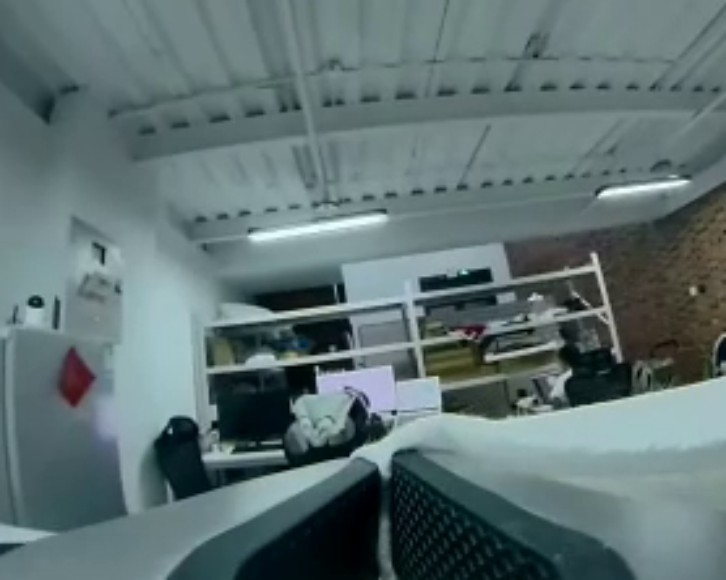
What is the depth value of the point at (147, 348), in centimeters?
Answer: Around 223.8 cm.
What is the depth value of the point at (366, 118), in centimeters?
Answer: Around 227.9 cm.
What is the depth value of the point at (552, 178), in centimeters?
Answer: Around 380.3 cm.
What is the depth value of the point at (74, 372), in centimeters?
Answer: Around 115.4 cm.
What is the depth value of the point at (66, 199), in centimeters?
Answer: Around 160.1 cm.
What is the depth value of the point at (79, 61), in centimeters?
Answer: Around 155.1 cm.
